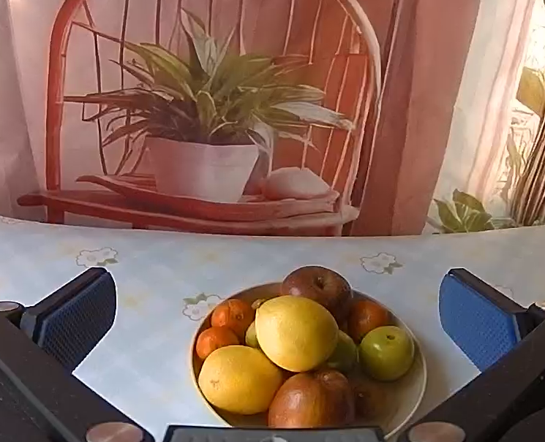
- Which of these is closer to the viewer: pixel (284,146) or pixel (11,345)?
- Pixel (11,345).
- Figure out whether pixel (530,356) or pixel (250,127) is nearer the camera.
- Pixel (530,356).
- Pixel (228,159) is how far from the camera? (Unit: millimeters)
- 666 mm.
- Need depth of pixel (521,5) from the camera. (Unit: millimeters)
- 592 mm.
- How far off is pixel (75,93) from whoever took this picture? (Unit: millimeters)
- 605 mm.
